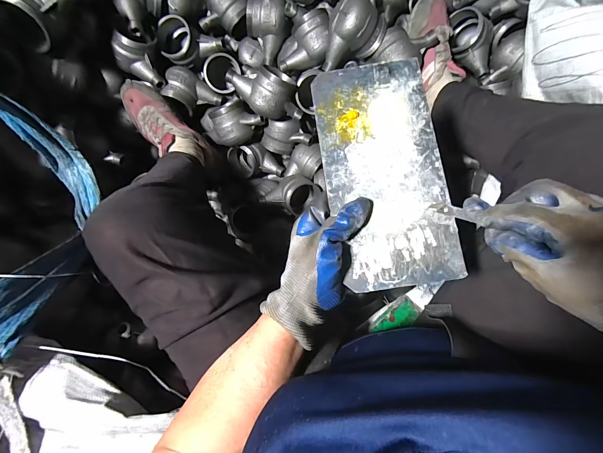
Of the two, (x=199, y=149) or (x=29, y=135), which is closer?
(x=29, y=135)

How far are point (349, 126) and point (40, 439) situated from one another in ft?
1.700

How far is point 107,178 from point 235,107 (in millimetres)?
293

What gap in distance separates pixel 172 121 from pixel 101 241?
375 millimetres

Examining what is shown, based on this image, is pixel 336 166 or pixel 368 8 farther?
pixel 368 8

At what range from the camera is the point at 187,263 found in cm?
29.3

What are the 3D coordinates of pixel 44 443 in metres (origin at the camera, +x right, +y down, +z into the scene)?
(-0.309, 0.260, 0.361)

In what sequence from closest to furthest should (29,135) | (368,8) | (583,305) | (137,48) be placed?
(583,305) → (29,135) → (368,8) → (137,48)

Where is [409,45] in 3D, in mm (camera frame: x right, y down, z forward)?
(190, -316, 525)

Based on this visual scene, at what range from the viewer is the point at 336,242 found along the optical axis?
28.0 centimetres

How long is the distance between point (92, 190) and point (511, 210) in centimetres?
54.7

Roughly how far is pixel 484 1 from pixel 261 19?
418mm

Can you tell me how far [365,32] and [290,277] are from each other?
46.1 centimetres

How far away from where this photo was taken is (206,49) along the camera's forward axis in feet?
2.007

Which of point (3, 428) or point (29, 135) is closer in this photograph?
point (3, 428)

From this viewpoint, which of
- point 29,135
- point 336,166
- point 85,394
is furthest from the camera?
point 29,135

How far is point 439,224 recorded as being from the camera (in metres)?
0.295

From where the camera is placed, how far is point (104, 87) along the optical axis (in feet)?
1.900

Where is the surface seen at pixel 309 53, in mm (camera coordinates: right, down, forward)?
(15, -328, 568)

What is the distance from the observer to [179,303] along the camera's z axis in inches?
11.40

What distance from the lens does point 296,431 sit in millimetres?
181

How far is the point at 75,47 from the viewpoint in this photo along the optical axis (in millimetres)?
496

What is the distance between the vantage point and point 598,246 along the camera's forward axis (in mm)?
195
